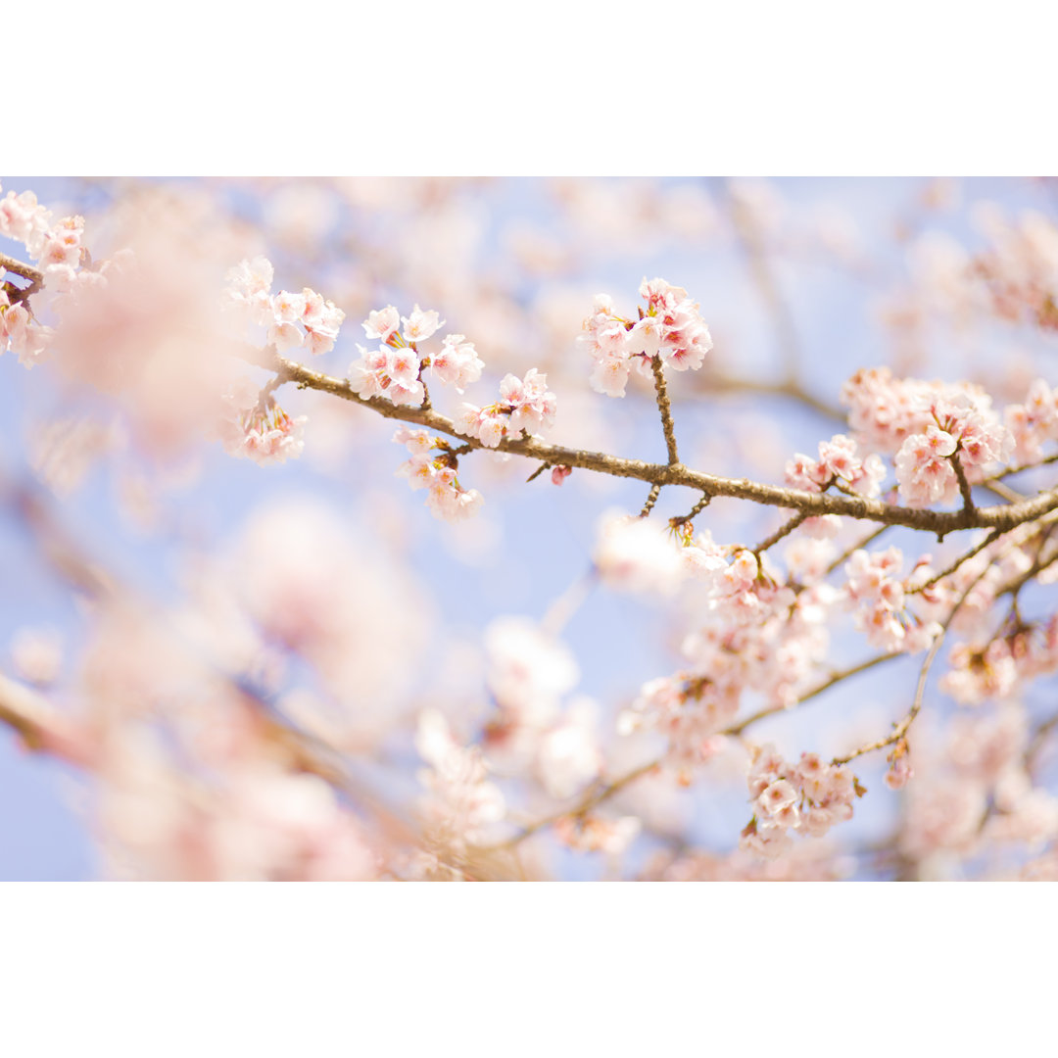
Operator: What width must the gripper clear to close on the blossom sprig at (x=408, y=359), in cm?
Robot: Looks like 7.1 centimetres.
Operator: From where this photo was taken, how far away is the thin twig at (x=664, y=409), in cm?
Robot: Close to 50.3 centimetres.
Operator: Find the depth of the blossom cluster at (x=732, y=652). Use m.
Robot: The blossom cluster at (x=732, y=652) sits about 0.679 metres away.
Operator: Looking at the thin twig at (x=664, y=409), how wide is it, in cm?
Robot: 0.6 centimetres or so.
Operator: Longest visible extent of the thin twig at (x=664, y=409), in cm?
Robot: 6.0 centimetres end to end.
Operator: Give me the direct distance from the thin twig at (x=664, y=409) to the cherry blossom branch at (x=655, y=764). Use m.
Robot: Approximately 0.315 metres.
